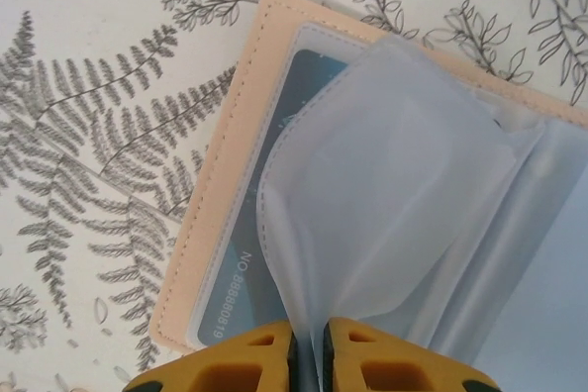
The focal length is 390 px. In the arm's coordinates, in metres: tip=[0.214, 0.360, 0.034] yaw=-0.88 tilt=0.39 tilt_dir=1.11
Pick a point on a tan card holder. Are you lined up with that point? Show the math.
Tan card holder: at (219, 157)
Spot straight below the gripper: (311, 338)
Gap right in the image ≈ -0.030 m
Gap up in the image ≈ 0.043 m
Image right, in the arm's axes = (cos(yaw), sin(yaw)) = (cos(-0.88), sin(-0.88)) = (0.637, -0.771)
Image up, in the arm's axes = (-sin(yaw), cos(yaw)) = (0.771, 0.637)
Move = gap right × image right + gap up × image up = -0.030 × (0.637, -0.771) + 0.043 × (0.771, 0.637) = (0.014, 0.051) m
Target = tip + move = (0.214, 0.360) + (0.014, 0.051) = (0.228, 0.411) m
Distance to move = √(0.014² + 0.051²) = 0.053 m
Lined up (within 0.02 m)? 0.053 ≥ 0.02, so no
